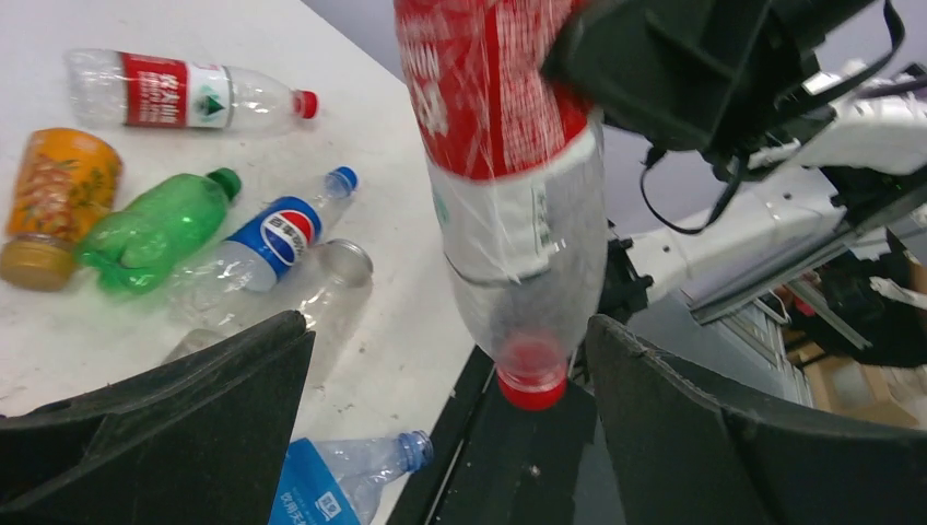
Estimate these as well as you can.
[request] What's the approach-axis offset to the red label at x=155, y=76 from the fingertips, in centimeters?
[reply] 32.1 centimeters
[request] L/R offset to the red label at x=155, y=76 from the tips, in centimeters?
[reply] left: 27.7 centimeters
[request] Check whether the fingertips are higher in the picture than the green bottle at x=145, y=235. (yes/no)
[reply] no
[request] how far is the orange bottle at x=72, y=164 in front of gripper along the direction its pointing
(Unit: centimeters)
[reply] 19.1 centimeters
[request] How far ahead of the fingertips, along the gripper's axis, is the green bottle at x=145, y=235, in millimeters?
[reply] 149 millimeters
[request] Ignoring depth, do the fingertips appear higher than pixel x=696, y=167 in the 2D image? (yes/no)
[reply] no
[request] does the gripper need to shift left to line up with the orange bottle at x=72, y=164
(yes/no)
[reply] yes
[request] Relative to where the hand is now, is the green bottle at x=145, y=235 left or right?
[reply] left
